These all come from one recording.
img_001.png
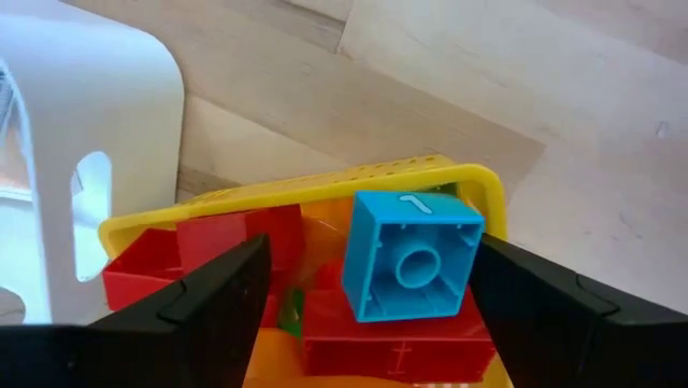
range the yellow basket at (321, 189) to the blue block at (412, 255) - 34 mm
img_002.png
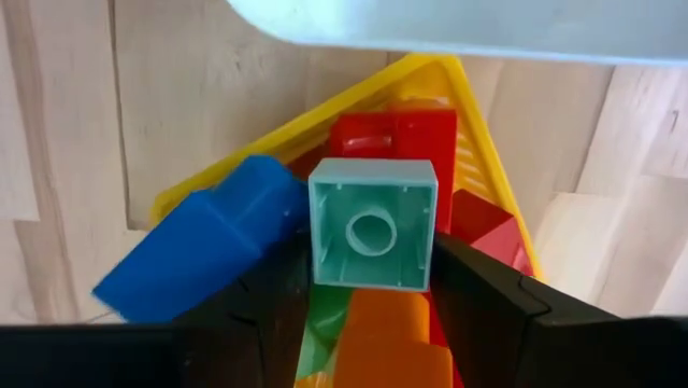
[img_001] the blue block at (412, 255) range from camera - 99 mm
